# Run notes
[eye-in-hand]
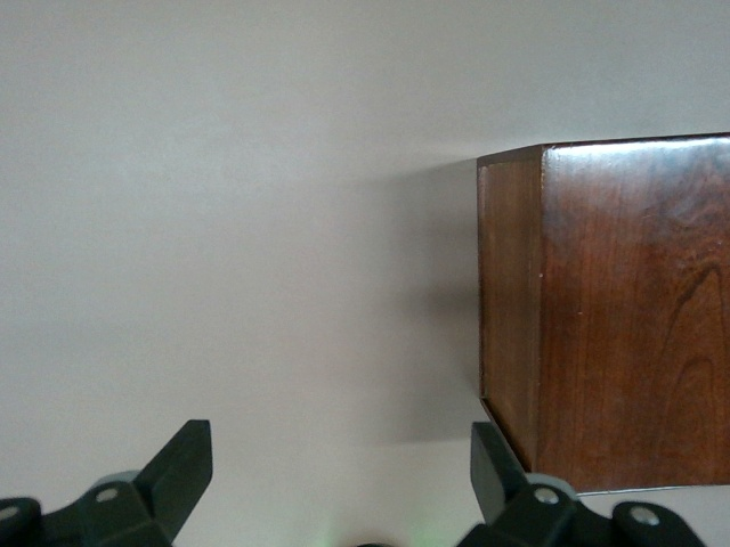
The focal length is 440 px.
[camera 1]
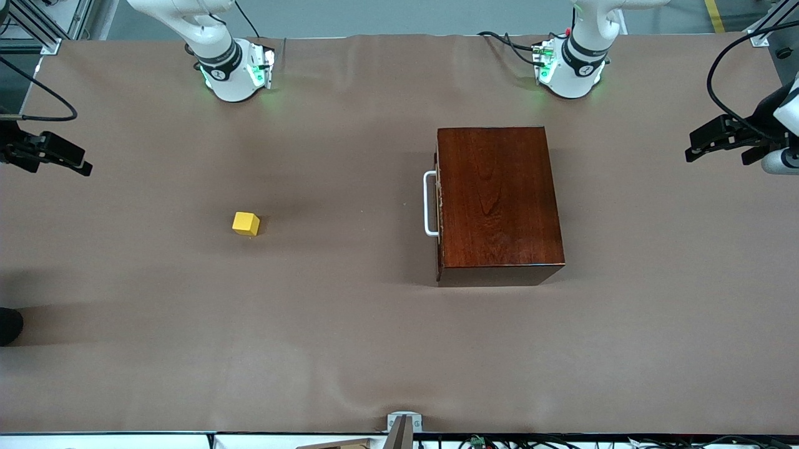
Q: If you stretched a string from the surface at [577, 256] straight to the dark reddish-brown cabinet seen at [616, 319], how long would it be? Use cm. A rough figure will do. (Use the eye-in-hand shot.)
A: 7 cm
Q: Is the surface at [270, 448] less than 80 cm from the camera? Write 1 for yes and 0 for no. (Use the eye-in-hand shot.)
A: 1
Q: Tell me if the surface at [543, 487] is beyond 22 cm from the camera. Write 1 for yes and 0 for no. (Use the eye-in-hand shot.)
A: 0
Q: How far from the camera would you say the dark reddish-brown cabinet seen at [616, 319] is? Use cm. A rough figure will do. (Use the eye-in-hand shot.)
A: 41 cm
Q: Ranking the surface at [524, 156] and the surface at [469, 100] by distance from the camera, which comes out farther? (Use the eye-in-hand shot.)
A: the surface at [469, 100]
